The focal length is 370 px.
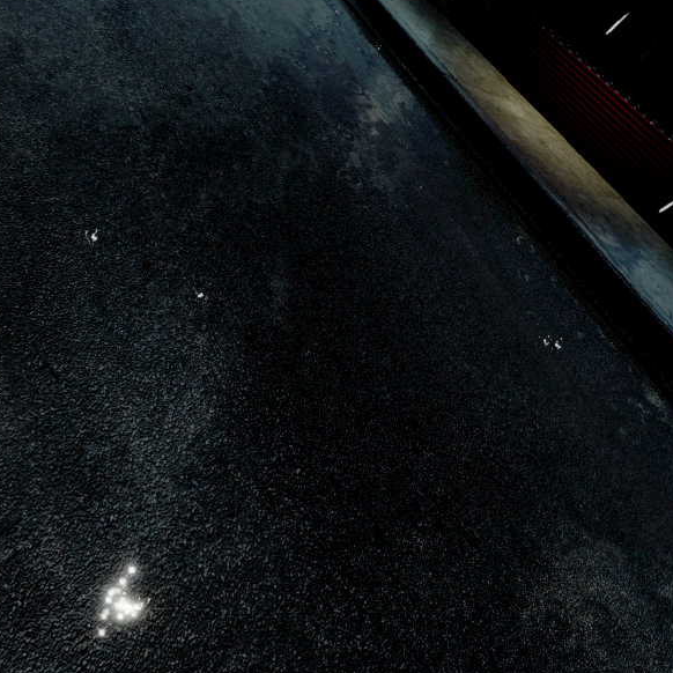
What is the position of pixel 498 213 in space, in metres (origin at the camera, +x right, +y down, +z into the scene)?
(1.95, -1.48, 4.45)

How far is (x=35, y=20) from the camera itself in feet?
8.91

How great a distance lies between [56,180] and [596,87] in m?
8.91

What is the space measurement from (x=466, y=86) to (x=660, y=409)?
5.42 meters

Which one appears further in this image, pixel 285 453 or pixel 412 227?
pixel 412 227

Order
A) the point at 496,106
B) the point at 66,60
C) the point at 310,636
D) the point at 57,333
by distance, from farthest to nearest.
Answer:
the point at 496,106 → the point at 66,60 → the point at 57,333 → the point at 310,636

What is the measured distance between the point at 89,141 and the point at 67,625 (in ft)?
8.28

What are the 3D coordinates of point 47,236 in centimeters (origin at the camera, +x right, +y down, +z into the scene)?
(-146, -51, 186)

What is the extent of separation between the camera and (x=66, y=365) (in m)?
1.59

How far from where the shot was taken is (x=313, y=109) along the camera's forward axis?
385 centimetres

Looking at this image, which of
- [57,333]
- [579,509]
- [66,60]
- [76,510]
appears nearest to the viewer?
[76,510]

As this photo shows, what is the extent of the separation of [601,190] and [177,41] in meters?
6.41

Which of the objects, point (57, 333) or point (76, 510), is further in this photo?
point (57, 333)

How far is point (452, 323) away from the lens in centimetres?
291

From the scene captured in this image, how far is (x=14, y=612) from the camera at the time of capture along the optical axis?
1.16m

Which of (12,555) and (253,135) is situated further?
(253,135)

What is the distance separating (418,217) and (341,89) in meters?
2.15

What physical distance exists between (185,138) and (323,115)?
5.68 ft

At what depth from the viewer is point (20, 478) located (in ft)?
4.37

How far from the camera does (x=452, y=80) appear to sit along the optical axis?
570 cm

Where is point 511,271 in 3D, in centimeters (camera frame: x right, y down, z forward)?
(179, -67, 379)

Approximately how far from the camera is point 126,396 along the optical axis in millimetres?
1627

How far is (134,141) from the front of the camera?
97.7 inches
